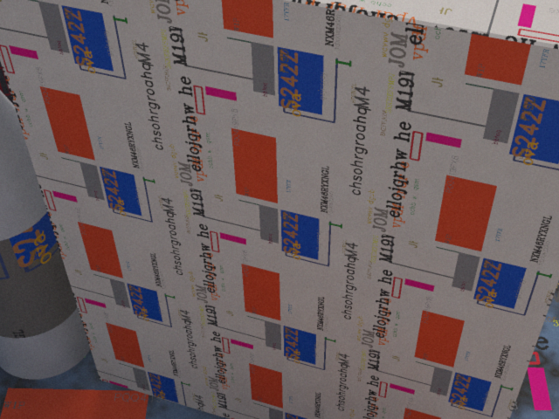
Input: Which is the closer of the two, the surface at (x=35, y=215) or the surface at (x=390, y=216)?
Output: the surface at (x=390, y=216)
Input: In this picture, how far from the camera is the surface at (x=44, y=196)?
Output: ~37.2 cm
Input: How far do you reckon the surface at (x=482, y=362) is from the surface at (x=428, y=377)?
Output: ~2.9 cm
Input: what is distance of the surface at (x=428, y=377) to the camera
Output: ~37.5 cm
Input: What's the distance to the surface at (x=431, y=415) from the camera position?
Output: ~39.6 cm
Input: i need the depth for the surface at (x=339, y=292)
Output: ~35.3 cm
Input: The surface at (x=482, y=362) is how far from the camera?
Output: ~35.5 cm
